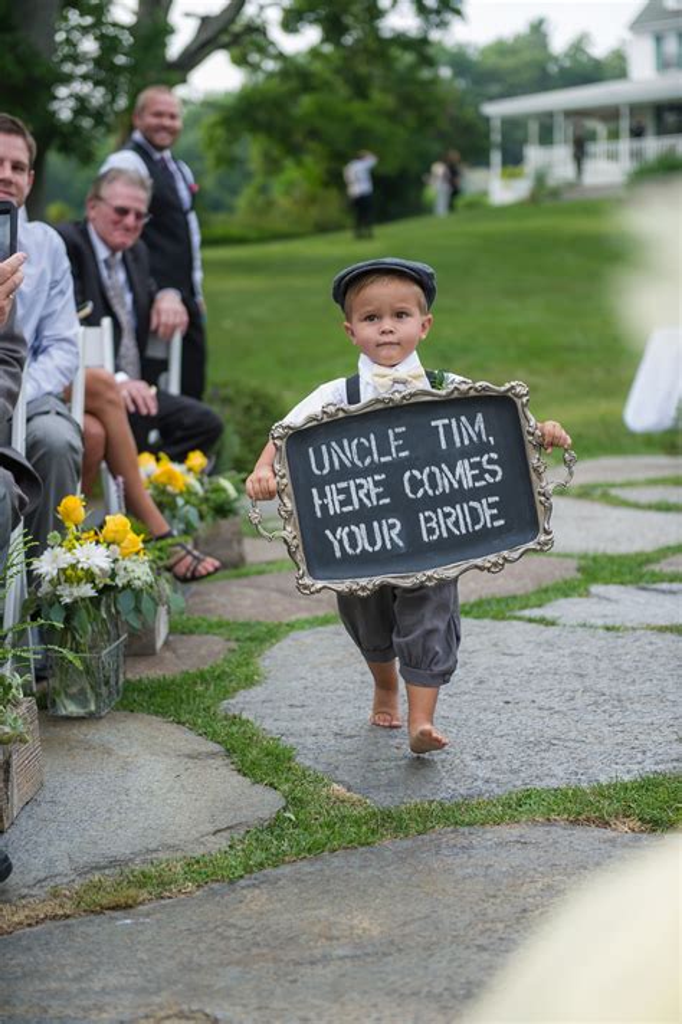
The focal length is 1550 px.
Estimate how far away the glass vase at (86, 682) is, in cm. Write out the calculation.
Endpoints: (124, 635), (51, 714)
Real span ≈ 29.6 cm
Span in the image = √((124 - 51)² + (714 - 635)²) = 108 px
Distance from the camera = focal length × real span / span in the image = 1550 × 29.6 / 108 = 424.8 cm
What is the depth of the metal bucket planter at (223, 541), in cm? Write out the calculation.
Endpoints: (228, 517), (228, 569)
Real span ≈ 21.9 cm
Span in the image = 569 - 517 = 52 px
Distance from the camera = focal length × real span / span in the image = 1550 × 21.9 / 52 = 652.8 cm
